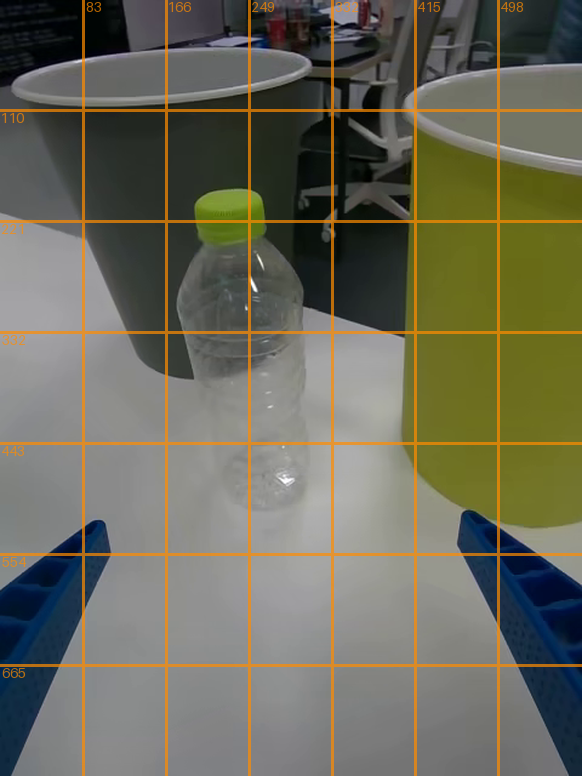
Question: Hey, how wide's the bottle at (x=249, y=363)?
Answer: 6.2 cm.

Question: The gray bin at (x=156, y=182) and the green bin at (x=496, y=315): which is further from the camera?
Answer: The gray bin.

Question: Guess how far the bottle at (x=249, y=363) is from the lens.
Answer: 24.1 cm.

